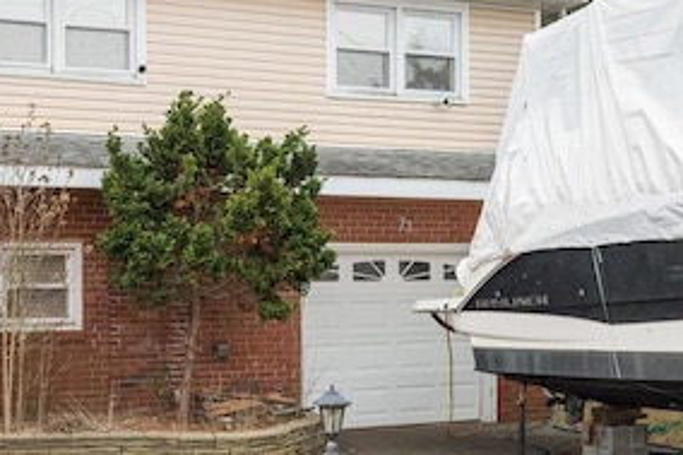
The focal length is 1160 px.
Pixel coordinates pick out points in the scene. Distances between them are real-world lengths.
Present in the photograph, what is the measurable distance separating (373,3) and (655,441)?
625 centimetres

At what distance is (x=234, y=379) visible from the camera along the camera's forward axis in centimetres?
1331

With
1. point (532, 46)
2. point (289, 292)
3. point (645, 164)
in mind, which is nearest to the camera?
point (645, 164)

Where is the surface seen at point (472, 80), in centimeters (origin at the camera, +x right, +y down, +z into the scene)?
(169, -190, 1520)

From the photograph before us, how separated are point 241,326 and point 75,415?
2.46 metres

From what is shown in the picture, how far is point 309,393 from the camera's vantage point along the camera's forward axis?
45.3 ft

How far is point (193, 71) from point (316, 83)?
1.62m

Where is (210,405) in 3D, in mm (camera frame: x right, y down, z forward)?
(-1372, 1858, 12071)

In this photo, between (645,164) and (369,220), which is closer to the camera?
(645,164)

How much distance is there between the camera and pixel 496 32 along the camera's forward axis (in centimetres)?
1544

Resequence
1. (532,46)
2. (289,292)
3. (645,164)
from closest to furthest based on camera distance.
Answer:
1. (645,164)
2. (532,46)
3. (289,292)

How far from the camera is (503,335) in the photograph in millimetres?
11047

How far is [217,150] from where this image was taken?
11.4 m

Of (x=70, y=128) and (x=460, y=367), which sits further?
(x=460, y=367)

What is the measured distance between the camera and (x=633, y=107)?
9749 millimetres

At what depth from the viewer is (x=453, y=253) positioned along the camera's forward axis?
49.1 feet

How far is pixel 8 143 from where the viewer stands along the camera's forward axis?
1164 cm

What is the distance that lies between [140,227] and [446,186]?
4.06m

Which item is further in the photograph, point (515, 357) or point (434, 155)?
point (434, 155)

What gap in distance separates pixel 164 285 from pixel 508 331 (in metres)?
3.43

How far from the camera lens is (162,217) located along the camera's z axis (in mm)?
11432

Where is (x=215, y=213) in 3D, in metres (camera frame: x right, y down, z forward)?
(-1.27, -0.14, 11.61)

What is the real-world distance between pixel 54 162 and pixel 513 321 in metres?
4.84
